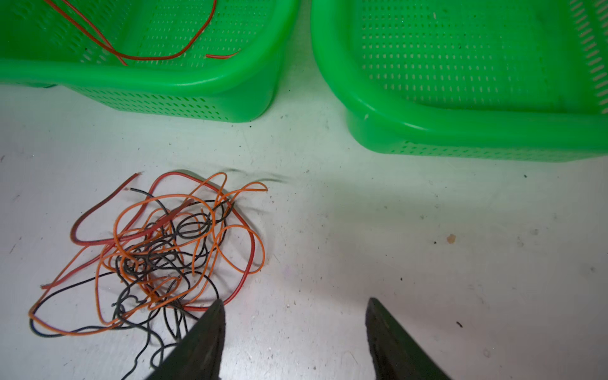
what in-plane offset gets the end effector aligned with the perforated green plastic basket seen at (463, 78) in the wrist cam view
Give it in centimetres.
Answer: right 16.7 cm, then up 8.5 cm
Along the line the hand is pointing, how far ahead of the fingertips does the perforated green plastic basket seen at (463, 78) lie, in centimetres?
Answer: 16.3 cm
